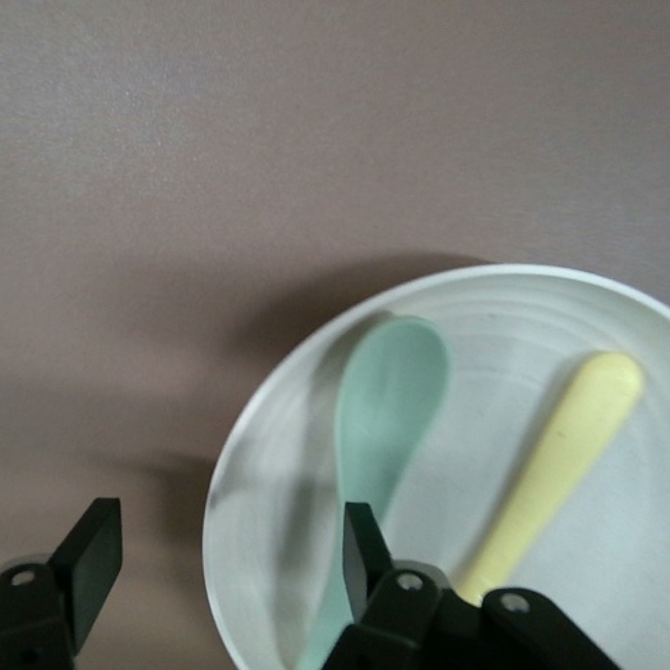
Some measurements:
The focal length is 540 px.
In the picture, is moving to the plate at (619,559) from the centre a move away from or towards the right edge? towards
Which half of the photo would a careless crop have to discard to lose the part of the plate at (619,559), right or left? right
